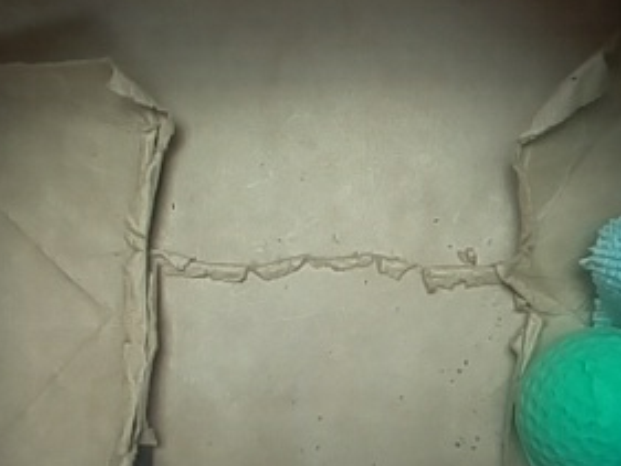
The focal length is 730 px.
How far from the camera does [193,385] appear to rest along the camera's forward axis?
208 mm

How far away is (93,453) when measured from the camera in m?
0.205

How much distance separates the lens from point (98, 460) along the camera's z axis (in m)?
0.204

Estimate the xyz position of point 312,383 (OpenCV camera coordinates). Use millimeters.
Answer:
(1, 42, 206)

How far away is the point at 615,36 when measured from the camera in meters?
0.192

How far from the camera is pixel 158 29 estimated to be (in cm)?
22.2

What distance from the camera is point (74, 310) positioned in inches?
8.44

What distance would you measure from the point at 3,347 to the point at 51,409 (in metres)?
0.024

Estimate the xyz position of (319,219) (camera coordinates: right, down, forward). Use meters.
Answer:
(0.003, -0.004, 0.214)

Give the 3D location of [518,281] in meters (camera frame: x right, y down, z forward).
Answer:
(0.057, 0.013, 0.201)

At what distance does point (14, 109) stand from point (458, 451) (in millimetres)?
168

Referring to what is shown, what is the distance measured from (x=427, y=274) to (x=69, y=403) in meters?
0.110

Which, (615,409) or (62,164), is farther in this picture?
(62,164)

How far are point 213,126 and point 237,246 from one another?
0.036m

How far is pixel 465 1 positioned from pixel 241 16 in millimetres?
64

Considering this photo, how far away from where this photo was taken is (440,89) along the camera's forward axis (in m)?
0.213

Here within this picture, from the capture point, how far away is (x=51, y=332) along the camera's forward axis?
214 millimetres

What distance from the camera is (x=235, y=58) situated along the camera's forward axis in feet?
0.722

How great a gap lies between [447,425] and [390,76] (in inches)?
3.98
